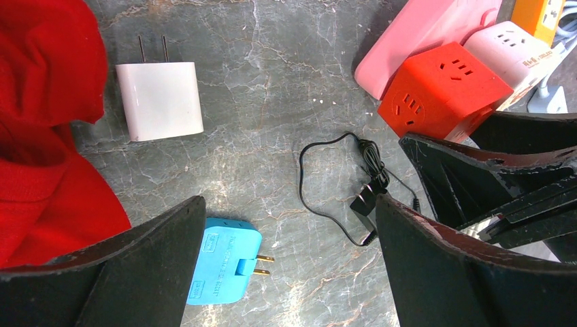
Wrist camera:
- To separate the white charger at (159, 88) from the gripper, is it good advice to move the white charger toward the camera image's right?
- No
- If a left-to-right scan line sweeps across the photo, does it pass the gripper before or after the white charger?
- After
- If you slide a sheet of paper down over the printed photo from its top edge, which of the white charger or the blue adapter gets hidden first?
- The white charger
